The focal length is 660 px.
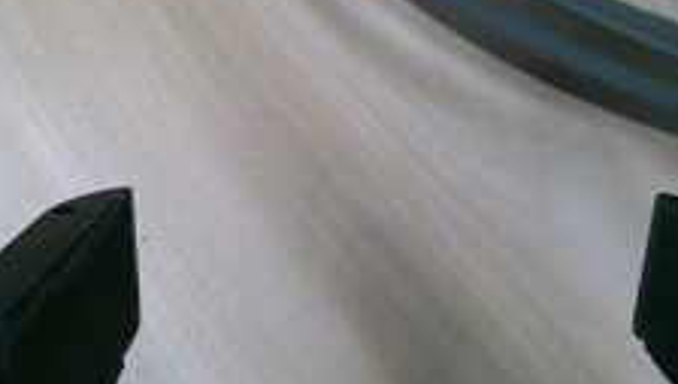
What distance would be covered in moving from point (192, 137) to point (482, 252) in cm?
7.9

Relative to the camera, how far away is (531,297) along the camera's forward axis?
0.158 metres

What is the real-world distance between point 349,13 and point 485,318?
0.084 metres

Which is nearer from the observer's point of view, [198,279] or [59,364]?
[59,364]

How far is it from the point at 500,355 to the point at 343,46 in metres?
0.085

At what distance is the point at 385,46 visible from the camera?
6.61 inches

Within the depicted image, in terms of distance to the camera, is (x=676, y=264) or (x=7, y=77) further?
(x=7, y=77)

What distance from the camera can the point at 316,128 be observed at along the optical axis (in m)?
0.167

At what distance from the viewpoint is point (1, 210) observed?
0.170 meters

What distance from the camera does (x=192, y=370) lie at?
162mm

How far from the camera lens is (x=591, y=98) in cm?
16.1

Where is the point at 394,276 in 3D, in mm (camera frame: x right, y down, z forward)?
(13, 21, 161)

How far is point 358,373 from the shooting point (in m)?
0.159

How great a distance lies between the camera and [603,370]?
155 mm

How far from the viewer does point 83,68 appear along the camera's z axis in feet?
0.568

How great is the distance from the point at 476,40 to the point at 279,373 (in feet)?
0.313

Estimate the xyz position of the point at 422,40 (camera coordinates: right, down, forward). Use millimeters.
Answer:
(21, -39, 167)

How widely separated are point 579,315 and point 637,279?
16mm

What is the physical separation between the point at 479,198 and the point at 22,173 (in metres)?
0.118

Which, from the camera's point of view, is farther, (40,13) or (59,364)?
(40,13)

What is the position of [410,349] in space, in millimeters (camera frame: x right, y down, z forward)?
(17, 38, 159)
